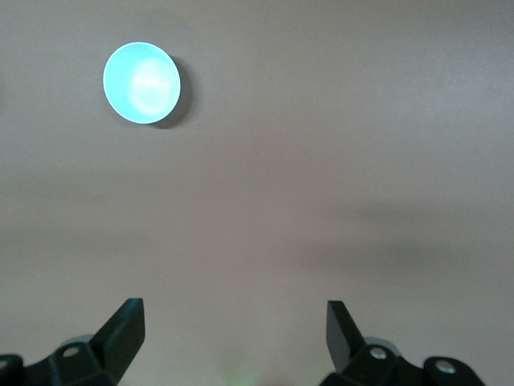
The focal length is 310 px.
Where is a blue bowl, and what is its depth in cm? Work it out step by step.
Position in the image: (141, 84)
Endpoints: (114, 110), (169, 55)
Apparent size = √((169 − 114)² + (110 − 55)²) = 78 px
Real size ≈ 12.3 cm
Distance from the camera = focal length × real size ÷ apparent size = 310 × 12.3 ÷ 78 = 48.9 cm
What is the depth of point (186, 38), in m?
0.50
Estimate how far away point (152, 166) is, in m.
0.55
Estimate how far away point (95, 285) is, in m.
0.60
